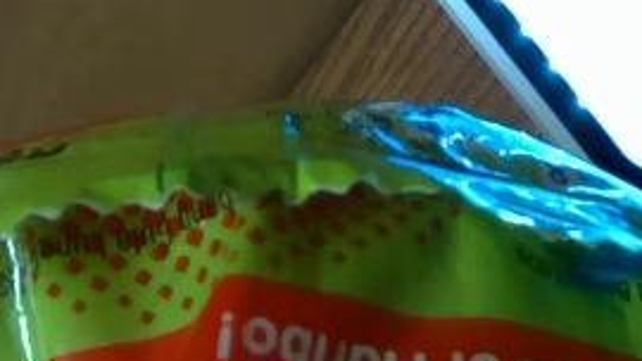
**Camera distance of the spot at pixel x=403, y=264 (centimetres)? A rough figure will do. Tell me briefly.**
The spot at pixel x=403, y=264 sits about 7 centimetres away.

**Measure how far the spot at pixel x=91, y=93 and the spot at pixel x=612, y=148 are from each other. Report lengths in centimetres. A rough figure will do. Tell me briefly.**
Approximately 21 centimetres.

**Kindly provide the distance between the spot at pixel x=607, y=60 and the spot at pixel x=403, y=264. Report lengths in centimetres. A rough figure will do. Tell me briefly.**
roughly 10 centimetres

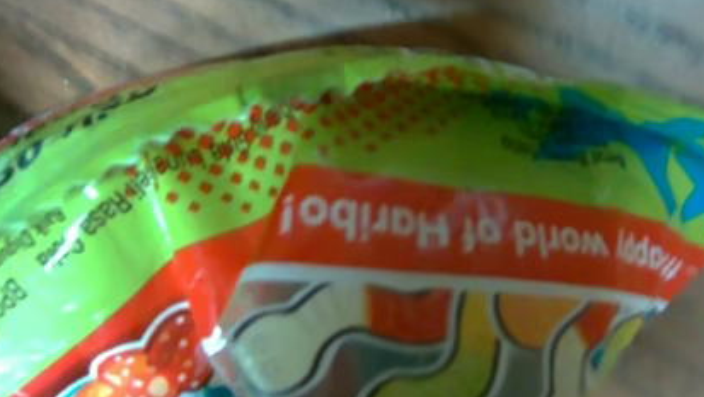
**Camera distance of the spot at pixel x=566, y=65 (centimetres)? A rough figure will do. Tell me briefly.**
The spot at pixel x=566, y=65 sits about 8 centimetres away.

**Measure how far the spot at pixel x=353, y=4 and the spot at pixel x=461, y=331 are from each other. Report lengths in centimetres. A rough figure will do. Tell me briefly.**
Approximately 5 centimetres.

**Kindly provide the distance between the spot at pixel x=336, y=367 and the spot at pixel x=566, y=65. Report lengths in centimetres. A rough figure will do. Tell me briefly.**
roughly 6 centimetres

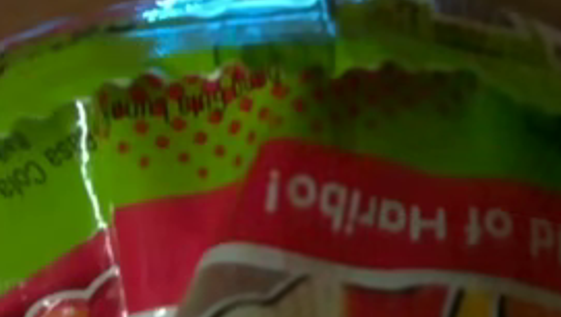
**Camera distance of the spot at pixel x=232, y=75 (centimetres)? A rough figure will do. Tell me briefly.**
The spot at pixel x=232, y=75 sits about 7 centimetres away.

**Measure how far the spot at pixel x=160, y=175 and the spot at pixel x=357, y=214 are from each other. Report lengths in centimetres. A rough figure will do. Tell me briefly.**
Approximately 2 centimetres.

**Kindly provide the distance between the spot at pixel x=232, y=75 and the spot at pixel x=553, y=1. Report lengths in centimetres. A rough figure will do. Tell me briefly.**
roughly 14 centimetres

